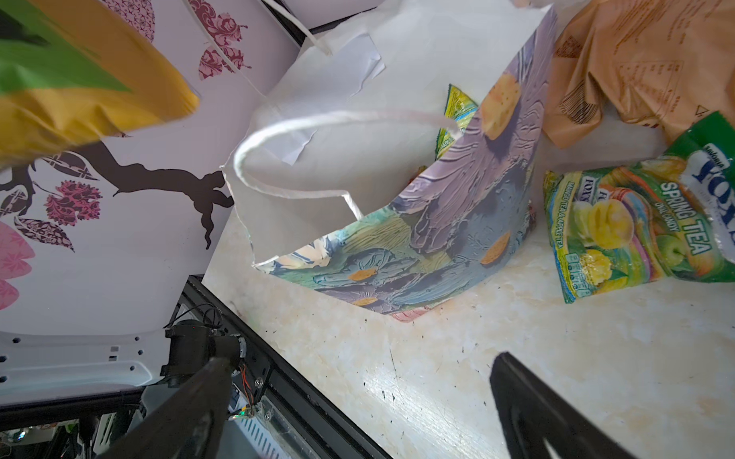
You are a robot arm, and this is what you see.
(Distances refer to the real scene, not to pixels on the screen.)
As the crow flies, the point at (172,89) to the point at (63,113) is 4 cm.
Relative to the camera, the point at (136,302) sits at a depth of 65 cm.
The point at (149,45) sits 11 cm from the camera.
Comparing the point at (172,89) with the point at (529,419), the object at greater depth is the point at (172,89).
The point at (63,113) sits 9 cm from the camera.
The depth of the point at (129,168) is 58 cm.
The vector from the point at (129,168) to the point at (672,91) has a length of 87 cm.
